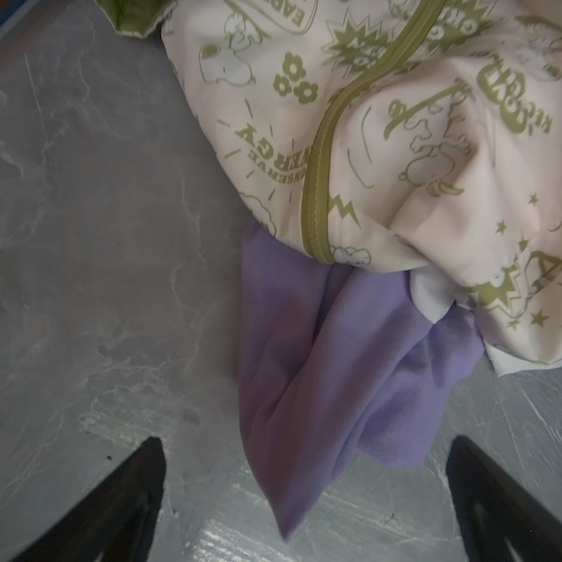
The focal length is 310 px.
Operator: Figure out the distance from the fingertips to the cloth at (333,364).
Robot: 2.8 inches
